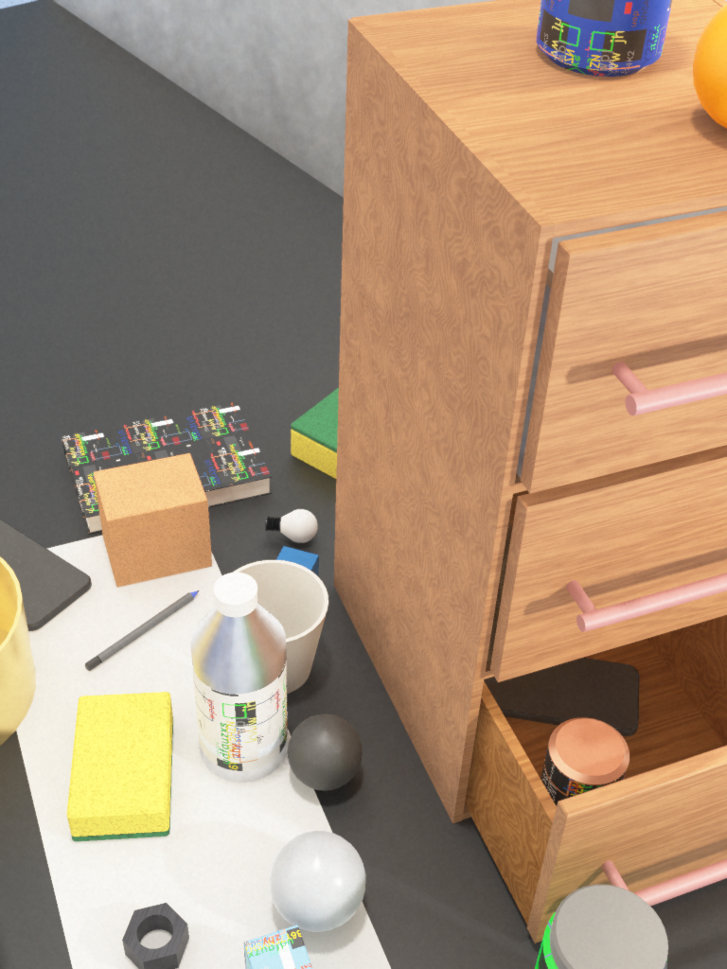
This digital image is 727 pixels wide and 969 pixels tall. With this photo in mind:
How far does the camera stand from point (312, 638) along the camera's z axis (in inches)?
38.21

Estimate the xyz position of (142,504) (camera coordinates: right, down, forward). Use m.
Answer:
(-0.188, 0.017, 1.053)

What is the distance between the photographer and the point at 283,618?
3.413ft

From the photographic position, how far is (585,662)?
102.5cm

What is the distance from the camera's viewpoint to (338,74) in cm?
152.3

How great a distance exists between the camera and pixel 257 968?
2.590ft

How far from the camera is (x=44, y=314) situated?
4.593 ft

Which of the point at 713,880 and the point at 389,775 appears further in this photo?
the point at 389,775

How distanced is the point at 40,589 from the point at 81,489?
117 mm

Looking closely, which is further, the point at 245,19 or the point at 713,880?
the point at 245,19

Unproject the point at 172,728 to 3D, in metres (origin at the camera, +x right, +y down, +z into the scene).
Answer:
(-0.151, 0.193, 0.978)

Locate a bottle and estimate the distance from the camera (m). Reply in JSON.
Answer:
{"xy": [239, 683], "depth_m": 0.868}

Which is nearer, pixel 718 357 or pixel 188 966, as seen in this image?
pixel 718 357

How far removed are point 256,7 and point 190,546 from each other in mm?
851

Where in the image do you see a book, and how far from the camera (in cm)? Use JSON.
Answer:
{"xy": [191, 431], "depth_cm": 122.2}

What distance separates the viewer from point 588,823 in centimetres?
76.2

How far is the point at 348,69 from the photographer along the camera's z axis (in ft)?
2.563

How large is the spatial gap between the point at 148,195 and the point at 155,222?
71 millimetres

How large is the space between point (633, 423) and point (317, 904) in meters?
0.384
